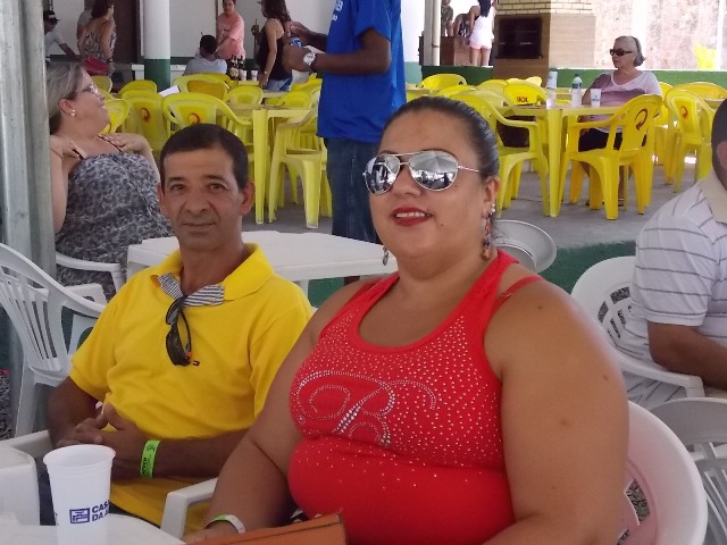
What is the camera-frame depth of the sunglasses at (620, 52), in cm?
920.0
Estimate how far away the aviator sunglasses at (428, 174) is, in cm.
163.0
